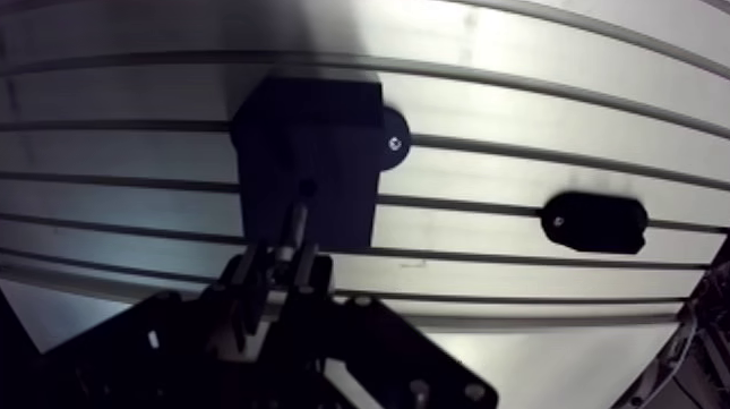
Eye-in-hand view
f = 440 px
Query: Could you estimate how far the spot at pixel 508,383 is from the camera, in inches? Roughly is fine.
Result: 17 in or so.
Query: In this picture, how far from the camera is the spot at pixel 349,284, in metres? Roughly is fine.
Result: Maybe 0.36 m.
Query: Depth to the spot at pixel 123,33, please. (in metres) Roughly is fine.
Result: The camera is 0.24 m from the spot at pixel 123,33.
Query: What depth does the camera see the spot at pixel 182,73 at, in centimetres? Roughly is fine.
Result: The depth is 26 cm.
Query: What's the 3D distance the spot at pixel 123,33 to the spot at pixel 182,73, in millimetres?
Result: I'd say 52 mm.
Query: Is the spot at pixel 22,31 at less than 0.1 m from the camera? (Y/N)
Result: N
